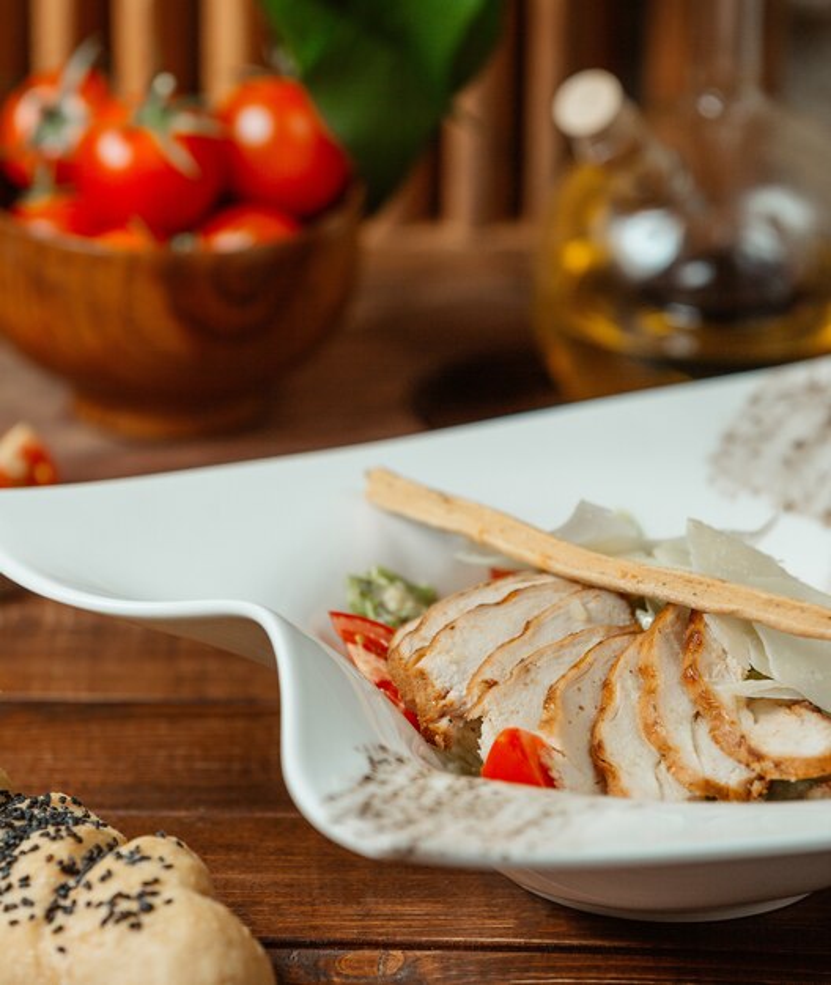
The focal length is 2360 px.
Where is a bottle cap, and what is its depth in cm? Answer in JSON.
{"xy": [587, 103], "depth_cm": 83.3}
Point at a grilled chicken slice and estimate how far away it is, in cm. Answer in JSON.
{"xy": [685, 719], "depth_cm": 61.4}
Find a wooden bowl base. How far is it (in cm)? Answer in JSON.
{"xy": [172, 416], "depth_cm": 87.0}
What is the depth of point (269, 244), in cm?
82.2
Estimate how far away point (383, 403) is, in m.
0.911
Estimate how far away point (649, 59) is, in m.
1.101
